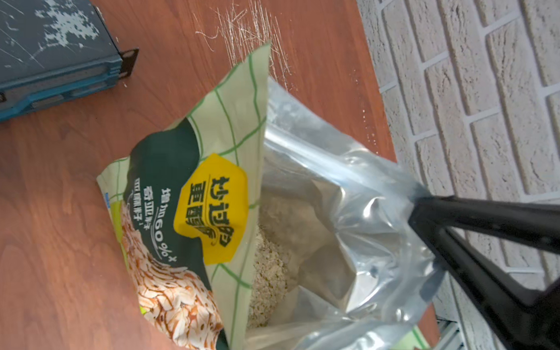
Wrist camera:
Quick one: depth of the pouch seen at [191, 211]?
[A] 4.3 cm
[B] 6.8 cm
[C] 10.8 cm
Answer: C
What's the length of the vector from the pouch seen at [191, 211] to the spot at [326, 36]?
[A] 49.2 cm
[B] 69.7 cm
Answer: A
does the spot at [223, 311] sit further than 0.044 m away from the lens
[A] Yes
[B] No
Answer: A
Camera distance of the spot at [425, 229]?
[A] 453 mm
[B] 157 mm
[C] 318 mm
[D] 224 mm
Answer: B
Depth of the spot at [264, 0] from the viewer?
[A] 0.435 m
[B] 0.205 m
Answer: A
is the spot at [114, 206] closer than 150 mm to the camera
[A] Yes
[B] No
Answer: B
